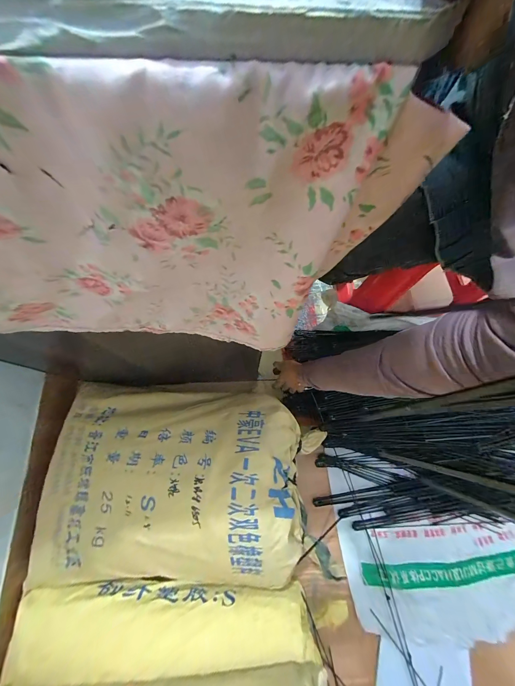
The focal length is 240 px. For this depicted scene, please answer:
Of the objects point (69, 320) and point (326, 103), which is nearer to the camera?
point (326, 103)

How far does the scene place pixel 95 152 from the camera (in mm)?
88

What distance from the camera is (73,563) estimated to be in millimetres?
526

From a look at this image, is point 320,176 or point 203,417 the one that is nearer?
point 320,176

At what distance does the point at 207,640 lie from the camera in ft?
1.598

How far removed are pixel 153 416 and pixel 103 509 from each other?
0.211 metres

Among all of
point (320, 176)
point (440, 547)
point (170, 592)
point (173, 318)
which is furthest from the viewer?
point (440, 547)

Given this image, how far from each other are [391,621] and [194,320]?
3.097 feet

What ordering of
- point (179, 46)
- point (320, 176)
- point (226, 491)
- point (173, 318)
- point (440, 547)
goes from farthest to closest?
1. point (440, 547)
2. point (226, 491)
3. point (173, 318)
4. point (320, 176)
5. point (179, 46)

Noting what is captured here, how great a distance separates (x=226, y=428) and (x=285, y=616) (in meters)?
0.421

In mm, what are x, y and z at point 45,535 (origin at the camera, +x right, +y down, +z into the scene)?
(-479, 435, 551)

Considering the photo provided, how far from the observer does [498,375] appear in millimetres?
177

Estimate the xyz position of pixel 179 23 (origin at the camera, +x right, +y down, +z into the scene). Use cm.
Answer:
(-2.1, -8.8, 6.7)

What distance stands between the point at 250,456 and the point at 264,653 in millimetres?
370

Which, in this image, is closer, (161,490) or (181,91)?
(181,91)

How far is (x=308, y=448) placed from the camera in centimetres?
61.9

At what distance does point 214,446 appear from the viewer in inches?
21.08

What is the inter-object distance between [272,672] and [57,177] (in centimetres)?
74.8

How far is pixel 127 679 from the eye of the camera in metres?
0.446

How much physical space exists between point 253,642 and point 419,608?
1.590ft

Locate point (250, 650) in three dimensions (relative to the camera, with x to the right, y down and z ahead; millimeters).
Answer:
(-13, 601, 476)

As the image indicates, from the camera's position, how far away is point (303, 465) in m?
0.744

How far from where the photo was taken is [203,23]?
67 mm
